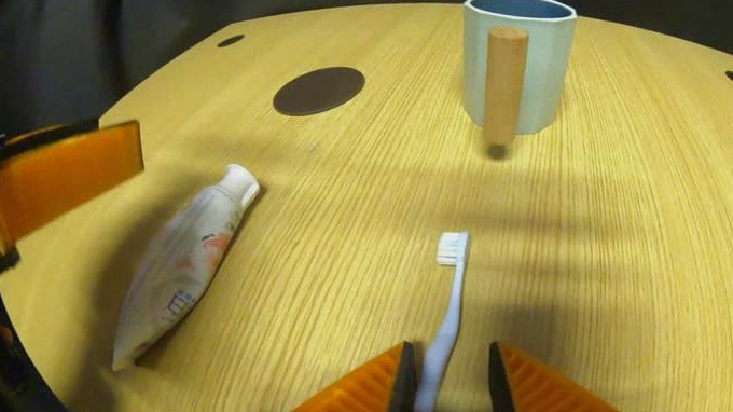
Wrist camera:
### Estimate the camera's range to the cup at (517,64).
14.9 centimetres

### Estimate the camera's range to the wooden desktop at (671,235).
14.2 centimetres

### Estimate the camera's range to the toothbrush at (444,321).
14.8 centimetres

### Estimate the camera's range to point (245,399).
14.2 centimetres

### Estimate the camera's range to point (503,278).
15.7 centimetres

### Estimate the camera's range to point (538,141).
21.4 centimetres

